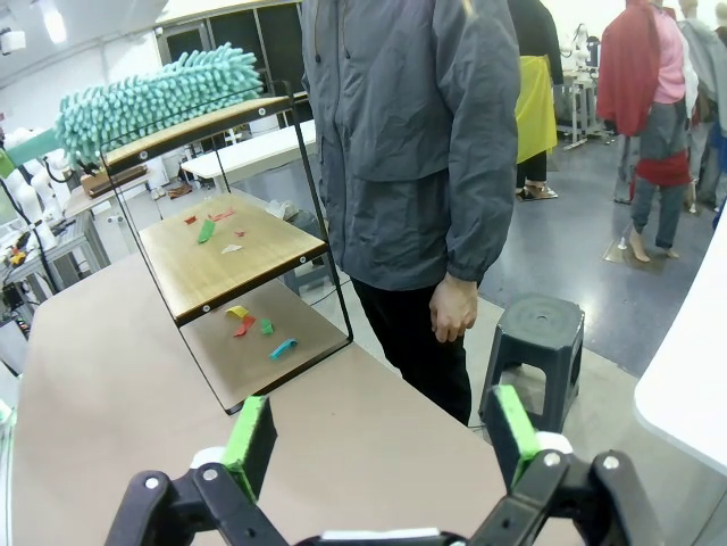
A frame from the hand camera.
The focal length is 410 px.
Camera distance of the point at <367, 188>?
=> 25.0 in
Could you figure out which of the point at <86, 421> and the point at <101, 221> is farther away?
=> The point at <101, 221>
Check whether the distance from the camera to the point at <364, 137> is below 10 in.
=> No
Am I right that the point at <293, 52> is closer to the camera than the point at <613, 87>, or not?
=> No
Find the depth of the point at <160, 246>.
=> 24.0 in
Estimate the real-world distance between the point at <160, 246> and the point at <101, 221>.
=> 173.7 in
